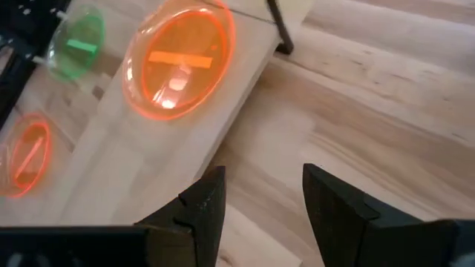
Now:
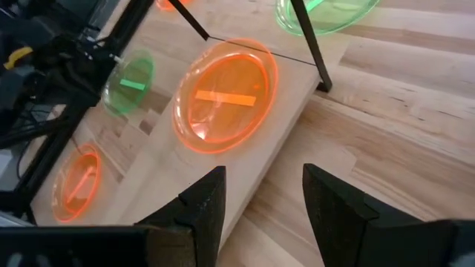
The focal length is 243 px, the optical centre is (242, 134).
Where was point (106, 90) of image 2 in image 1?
[51, 52]
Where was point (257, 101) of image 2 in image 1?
[214, 63]
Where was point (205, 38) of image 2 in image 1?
out of view
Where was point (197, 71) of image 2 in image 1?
[150, 29]
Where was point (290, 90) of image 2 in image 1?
[248, 51]
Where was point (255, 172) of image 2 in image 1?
[211, 138]
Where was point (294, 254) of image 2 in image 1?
[251, 217]
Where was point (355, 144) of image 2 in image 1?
[313, 109]
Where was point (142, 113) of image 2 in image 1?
[94, 77]
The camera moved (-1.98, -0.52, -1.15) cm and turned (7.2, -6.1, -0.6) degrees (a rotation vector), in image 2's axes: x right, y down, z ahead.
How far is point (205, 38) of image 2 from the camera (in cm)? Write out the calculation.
Same point in image 1: out of view, so can't triangulate
Depth by eye ~ 37.7 cm
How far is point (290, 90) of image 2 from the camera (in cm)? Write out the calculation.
Same point in image 1: (248, 51)
Lens distortion: small
Without the rotation = (248, 51) rotated by (-7.2, 6.1, 0.6) degrees = (274, 84)
Shift in x = 274 - 290 = -16 px
Pixels from centre = 274 - 242 = 32 px
Depth = (focal length * move right - pixels from centre * move ahead) / shift = (243 * (-1.98) - 32 * (-1.15)) / (-16) = (-481.14 - (-36.8)) / (-16) = -444.34 / (-16) = 27.8 cm
